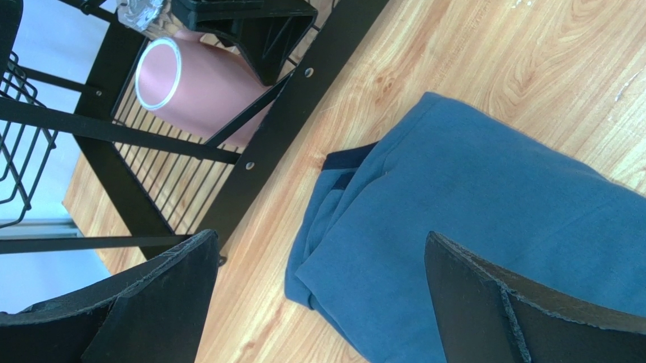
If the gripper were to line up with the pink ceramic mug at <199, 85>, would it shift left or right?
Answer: Left
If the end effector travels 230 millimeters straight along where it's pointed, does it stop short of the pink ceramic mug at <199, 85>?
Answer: No
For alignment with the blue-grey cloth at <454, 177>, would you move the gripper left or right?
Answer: Right
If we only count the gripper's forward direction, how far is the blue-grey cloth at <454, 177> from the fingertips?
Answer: Approx. 8.9 centimeters
